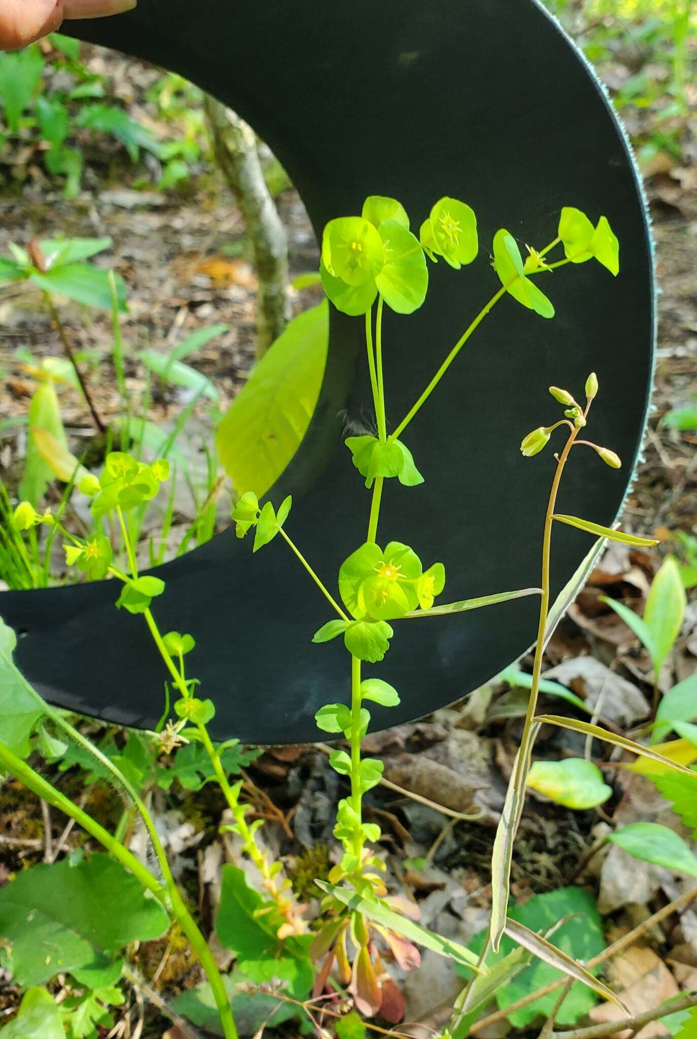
Q: Set the gripper width for the green stem at <355, 750>: how wide is it? Give it in centimetres.
A: 0.2cm
Q: What width must the gripper clear to close on the green spurge flower at <373, 260>?
[a] 0.5cm
[b] 2.4cm
[c] 1.1cm
A: [b] 2.4cm
Q: Roughly how long would you say the slender stem at <446, 364> is?
[a] 8.1cm
[b] 3.9cm
A: [b] 3.9cm
